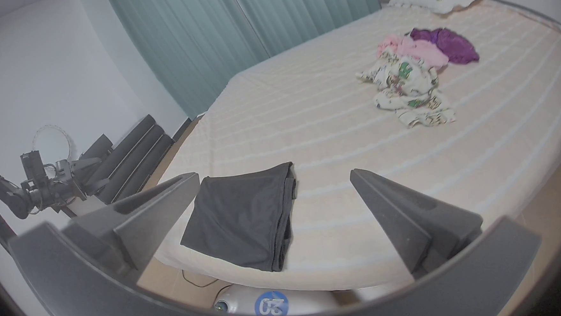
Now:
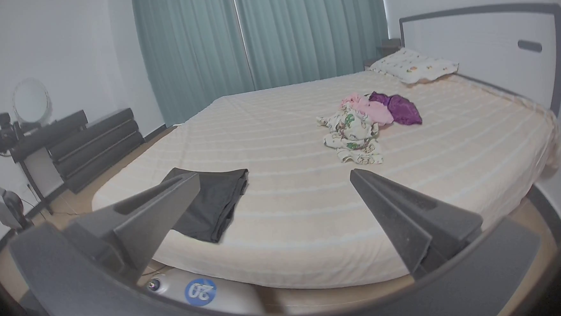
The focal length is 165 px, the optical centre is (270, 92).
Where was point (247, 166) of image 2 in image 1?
[289, 157]
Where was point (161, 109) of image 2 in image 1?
[180, 104]
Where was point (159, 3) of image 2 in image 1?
[141, 1]
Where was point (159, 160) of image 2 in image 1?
[188, 168]
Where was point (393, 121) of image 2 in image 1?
[448, 62]
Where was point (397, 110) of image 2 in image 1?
[449, 47]
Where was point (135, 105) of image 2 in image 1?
[153, 109]
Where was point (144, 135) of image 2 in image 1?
[172, 135]
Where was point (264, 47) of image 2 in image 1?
[265, 9]
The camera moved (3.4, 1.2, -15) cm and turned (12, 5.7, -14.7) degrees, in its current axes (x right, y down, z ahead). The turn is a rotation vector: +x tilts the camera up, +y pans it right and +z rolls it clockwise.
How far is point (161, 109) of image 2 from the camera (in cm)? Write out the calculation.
Same point in image 1: (180, 104)
Lens distortion: too large to triangulate
Depth by eye ≈ 236.6 cm
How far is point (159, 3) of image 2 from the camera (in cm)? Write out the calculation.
Same point in image 1: (141, 1)
Lens distortion: too large to triangulate
Depth by eye ≈ 187.9 cm
